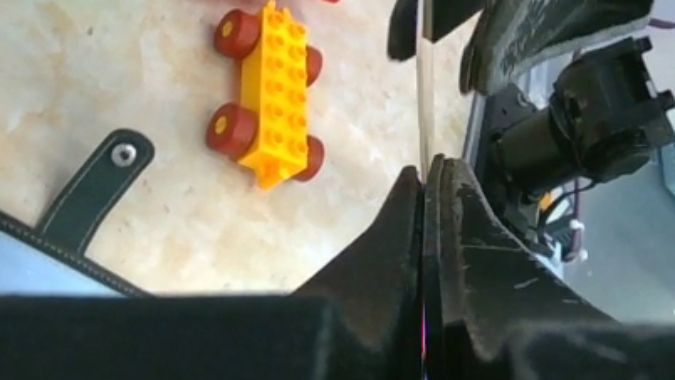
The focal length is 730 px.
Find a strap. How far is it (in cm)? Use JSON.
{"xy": [120, 158], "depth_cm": 30.8}
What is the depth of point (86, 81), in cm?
34.3
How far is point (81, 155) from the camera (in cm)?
32.4
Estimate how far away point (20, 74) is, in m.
0.318
